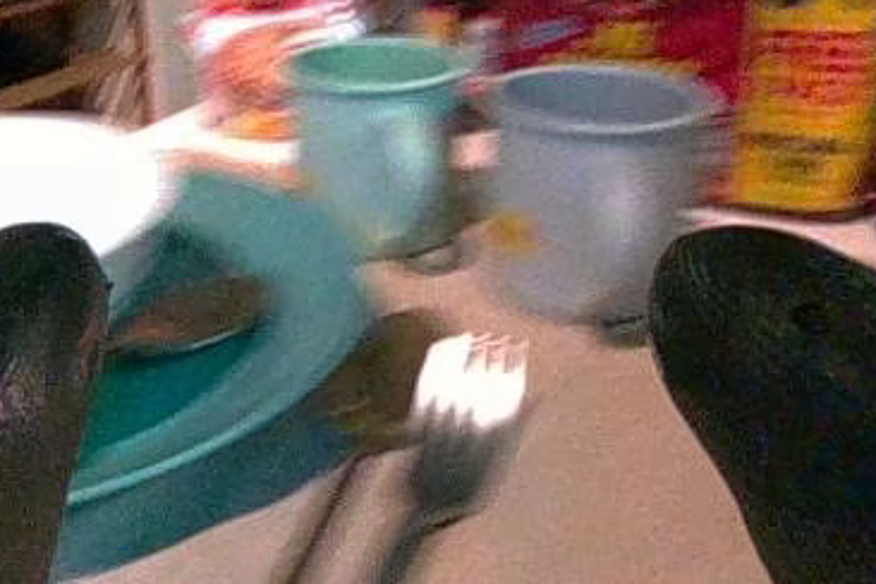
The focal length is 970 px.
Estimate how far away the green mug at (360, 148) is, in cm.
41.9
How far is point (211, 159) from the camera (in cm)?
54.3
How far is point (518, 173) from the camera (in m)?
0.366
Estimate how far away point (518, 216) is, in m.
0.371
